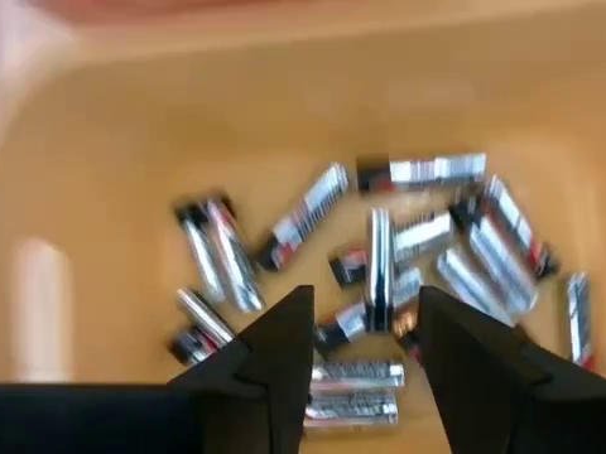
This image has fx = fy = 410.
**Question:** What distance separates the surface at 278,344 from the camera (centimetres)?
**Answer:** Its depth is about 7.1cm.

**Question:** What distance separates the surface at 176,320 from the camera (centimetres)?
**Answer:** Its depth is about 17.7cm.

**Question:** What distance separates the surface at 375,117 from the camera (centimetres)?
**Answer:** Its depth is about 14.7cm.

**Question:** What distance separates the surface at 104,230 from the camera (centimetres)?
**Answer:** Its depth is about 15.1cm.

